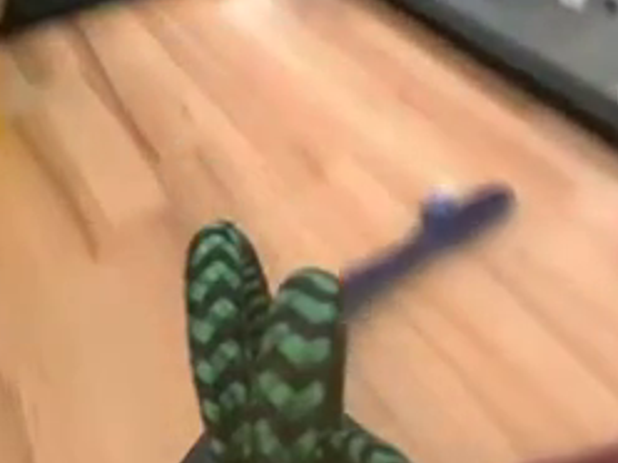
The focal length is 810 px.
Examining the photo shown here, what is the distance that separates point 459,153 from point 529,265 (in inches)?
4.33

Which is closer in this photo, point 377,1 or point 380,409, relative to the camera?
point 380,409

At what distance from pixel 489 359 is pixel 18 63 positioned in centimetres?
47.7

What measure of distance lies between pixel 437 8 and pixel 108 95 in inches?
10.50

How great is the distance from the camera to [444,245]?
1.535ft

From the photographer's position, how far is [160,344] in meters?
0.42

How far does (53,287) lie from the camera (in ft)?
1.51

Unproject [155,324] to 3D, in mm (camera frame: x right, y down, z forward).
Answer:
(-84, 51, 434)

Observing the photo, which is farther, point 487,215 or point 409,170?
point 409,170

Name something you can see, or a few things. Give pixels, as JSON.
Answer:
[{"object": "green-and-black cable", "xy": [280, 431]}]

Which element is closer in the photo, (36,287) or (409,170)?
(36,287)

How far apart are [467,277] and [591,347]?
7.3 centimetres

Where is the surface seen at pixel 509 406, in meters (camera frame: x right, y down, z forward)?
(0.092, 0.082, 0.387)

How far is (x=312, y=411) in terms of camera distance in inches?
2.90

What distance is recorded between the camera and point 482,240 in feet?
1.56

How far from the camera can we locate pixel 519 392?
1.294 ft

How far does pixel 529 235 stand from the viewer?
479mm

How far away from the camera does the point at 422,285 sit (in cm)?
45.1
